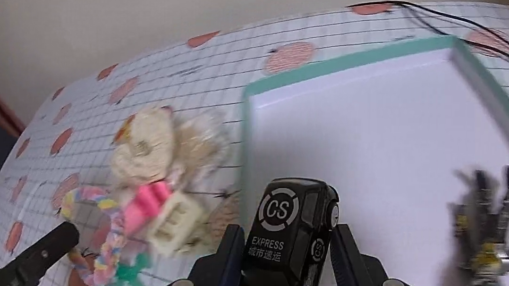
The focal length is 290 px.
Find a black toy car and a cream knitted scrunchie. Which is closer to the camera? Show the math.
Black toy car: at (286, 253), depth ≈ 10.3 cm
Cream knitted scrunchie: at (151, 145), depth ≈ 24.9 cm
Compare the depths: 10.3 < 24.9
Closer to the camera: black toy car
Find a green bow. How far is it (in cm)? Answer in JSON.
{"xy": [128, 272], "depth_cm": 22.9}
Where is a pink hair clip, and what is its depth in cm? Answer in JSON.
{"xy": [147, 201], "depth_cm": 21.4}
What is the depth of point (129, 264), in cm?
23.5
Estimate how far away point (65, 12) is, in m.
0.525
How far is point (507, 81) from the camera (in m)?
0.224
